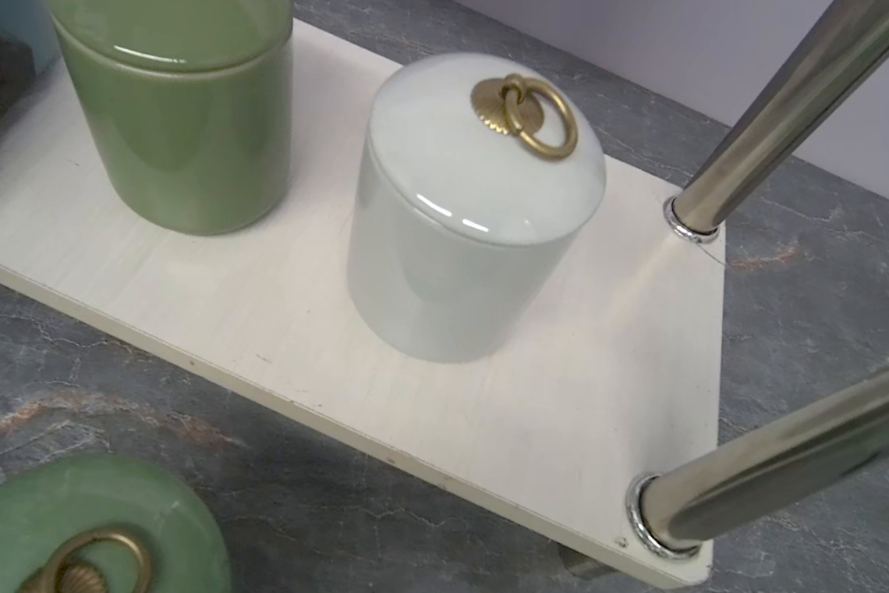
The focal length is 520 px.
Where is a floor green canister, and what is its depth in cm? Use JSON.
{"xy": [171, 7], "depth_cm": 15.4}
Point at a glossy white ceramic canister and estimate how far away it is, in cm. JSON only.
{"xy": [483, 182], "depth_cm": 14.3}
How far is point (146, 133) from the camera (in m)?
0.173
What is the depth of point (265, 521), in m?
0.235
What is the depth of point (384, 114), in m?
0.153
